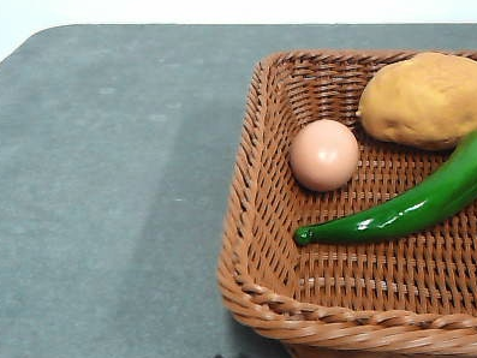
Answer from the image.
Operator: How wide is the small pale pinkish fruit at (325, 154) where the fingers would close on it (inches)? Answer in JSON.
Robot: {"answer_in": 1.7}
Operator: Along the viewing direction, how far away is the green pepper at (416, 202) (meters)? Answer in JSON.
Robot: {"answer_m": 0.305}
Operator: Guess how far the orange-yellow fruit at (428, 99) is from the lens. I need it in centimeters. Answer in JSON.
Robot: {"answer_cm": 35.3}
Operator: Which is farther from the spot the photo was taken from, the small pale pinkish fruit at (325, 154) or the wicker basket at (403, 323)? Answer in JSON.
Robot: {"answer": "small pale pinkish fruit"}
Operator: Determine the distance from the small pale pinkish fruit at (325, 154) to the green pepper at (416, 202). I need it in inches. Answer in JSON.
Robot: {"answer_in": 2.4}
